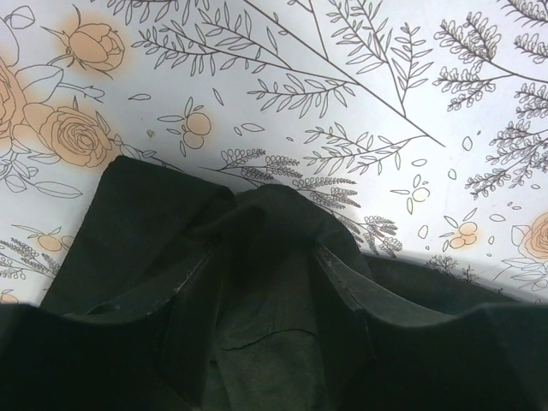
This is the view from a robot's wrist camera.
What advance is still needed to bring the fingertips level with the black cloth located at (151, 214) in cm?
0.9
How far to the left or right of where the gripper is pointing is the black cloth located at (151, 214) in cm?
4.9 to the left
